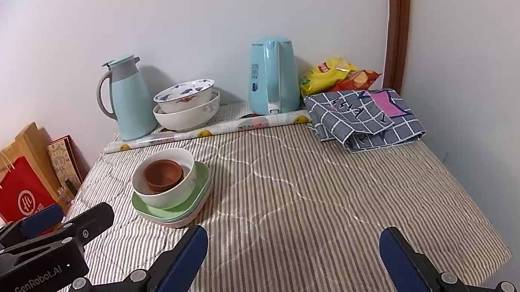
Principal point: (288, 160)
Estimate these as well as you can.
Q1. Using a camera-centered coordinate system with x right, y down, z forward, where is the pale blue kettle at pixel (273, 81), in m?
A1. (-0.046, -0.190, 0.508)

